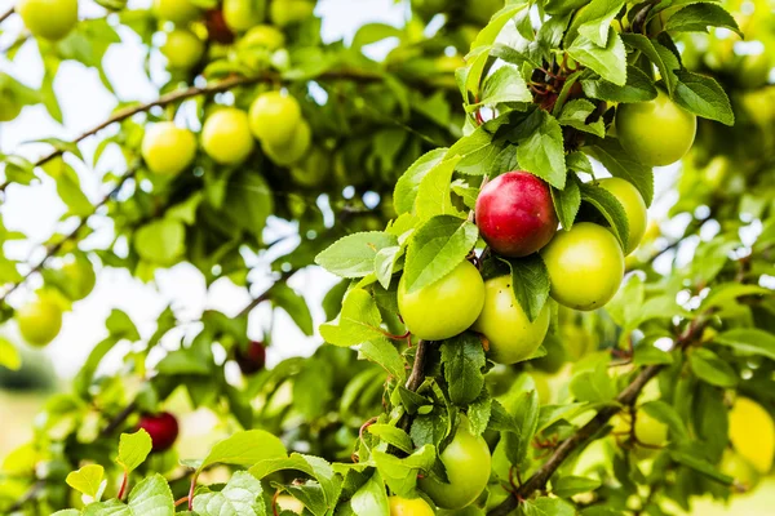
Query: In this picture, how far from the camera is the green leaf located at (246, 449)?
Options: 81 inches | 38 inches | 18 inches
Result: 18 inches
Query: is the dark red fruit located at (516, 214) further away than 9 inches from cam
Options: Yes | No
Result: Yes
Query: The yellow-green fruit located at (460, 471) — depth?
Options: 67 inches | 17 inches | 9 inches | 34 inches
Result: 17 inches
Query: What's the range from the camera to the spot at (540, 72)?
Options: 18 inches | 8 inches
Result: 18 inches
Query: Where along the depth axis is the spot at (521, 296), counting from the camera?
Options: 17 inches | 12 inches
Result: 17 inches
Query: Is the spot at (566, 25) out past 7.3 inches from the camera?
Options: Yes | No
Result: Yes
